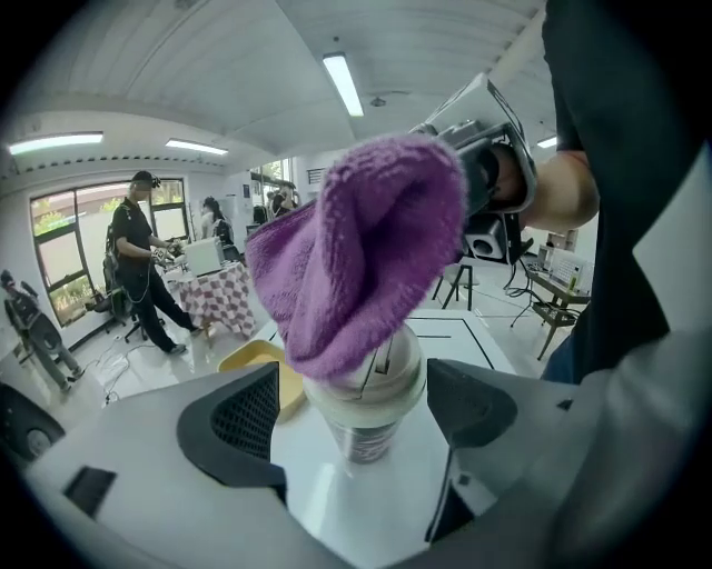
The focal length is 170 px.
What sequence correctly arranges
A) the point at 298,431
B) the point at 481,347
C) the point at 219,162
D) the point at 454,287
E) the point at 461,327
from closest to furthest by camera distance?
the point at 298,431, the point at 481,347, the point at 461,327, the point at 454,287, the point at 219,162

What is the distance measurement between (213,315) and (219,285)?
32.7cm

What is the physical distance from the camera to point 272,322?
0.480m

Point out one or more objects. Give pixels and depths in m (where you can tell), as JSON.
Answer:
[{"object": "drink container", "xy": [366, 428]}, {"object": "purple cloth", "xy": [357, 257]}, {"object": "checked table", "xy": [217, 295], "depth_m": 1.210}]

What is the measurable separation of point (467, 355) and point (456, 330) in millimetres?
94

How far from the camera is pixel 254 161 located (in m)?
3.771

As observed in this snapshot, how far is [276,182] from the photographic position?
517.2 cm

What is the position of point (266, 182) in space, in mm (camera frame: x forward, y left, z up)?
(5022, 3304, 3625)

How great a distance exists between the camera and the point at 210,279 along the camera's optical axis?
3.779 ft

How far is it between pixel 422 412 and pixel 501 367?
0.235 m

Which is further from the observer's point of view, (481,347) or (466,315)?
(466,315)

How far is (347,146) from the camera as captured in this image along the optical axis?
355.0 cm

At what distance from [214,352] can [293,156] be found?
473.5cm

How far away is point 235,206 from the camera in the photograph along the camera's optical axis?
14.262 feet

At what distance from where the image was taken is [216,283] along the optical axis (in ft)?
3.882

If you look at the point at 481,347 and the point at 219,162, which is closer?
the point at 481,347

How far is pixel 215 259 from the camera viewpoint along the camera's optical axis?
1200mm

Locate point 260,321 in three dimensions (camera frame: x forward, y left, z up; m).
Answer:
(1.958, 1.263, -0.481)
